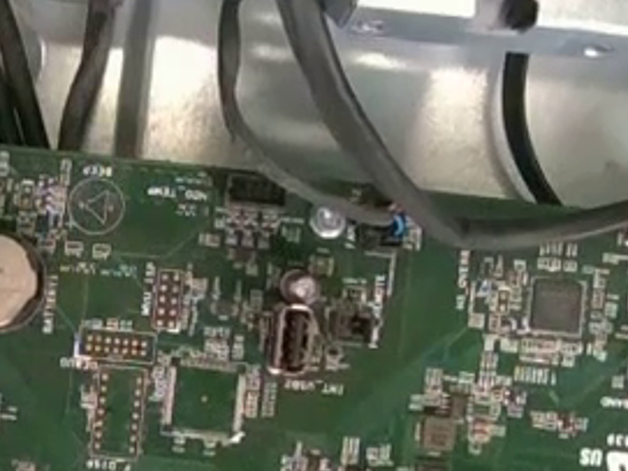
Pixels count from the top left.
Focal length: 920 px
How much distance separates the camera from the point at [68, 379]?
Roughly 19.3 cm.

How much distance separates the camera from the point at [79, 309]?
Roughly 19.5 cm.

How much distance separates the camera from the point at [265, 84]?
Roughly 21.9 cm.

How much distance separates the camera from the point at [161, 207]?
Roughly 20.0 cm.

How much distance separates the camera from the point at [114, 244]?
Roughly 19.8 cm.

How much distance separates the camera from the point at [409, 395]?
Roughly 20.4 cm.

